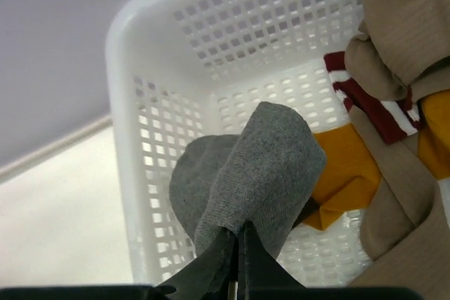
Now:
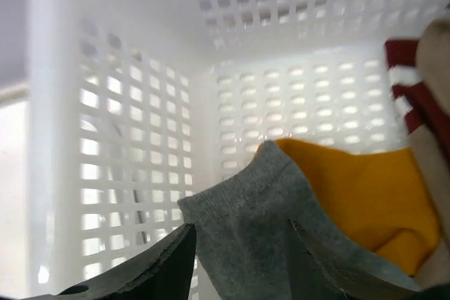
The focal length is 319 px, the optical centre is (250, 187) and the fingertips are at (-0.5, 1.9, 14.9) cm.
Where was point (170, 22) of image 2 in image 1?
[181, 69]
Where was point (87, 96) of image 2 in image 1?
[142, 118]
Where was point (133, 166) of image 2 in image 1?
[170, 158]
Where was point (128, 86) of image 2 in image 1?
[162, 111]
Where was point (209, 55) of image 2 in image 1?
[209, 85]
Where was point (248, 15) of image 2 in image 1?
[230, 56]
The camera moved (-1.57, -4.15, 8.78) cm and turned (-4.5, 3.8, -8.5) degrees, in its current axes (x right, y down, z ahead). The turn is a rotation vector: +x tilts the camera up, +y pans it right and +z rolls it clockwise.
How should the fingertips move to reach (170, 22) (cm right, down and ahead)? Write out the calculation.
Match in image 1: (181, 69)
Lens distortion: small
Without the rotation = (181, 69) rotated by (4.5, -3.8, 8.5) degrees = (177, 26)
Parallax in x = 177 - 170 = 7 px, too small to triangulate
Estimated depth ≈ 17.2 cm
Right of the camera = (x - centre x) * depth / focal length = (170 - 250) * 17.2 / 319 = -4.3 cm
Down from the camera = (y - centre y) * depth / focal length = (22 - 187) * 17.2 / 319 = -8.9 cm
From the fingertips = (right, down, depth) - fingertips = (-4.3, -8.9, 17.2) - (-0.5, 1.9, 14.9) = (-3.8, -10.8, 2.3) cm
Between the fingers? no
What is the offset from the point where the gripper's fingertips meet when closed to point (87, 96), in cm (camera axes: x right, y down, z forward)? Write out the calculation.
Match in image 1: (142, 118)
Lens distortion: small
Without the rotation = (142, 118) rotated by (4.5, -3.8, 8.5) degrees = (129, 72)
Parallax in x = 129 - 87 = 42 px
Pixels from centre = 129 - 250 = -121 px
Depth = (focal length * move right - pixels from centre * move ahead) / parallax = (319 * (-1.57) - (-121) * 8.78) / 42 = (-500.83 - (-1062.38)) / 42 = 561.55 / 42 = 13.4 cm
Right of the camera = (x - centre x) * depth / focal length = (87 - 250) * 13.4 / 319 = -6.8 cm
Down from the camera = (y - centre y) * depth / focal length = (96 - 187) * 13.4 / 319 = -3.8 cm
From the fingertips = (right, down, depth) - fingertips = (-6.8, -3.8, 13.4) - (-0.5, 1.9, 14.9) = (-6.3, -5.7, -1.5) cm
Between the fingers? no
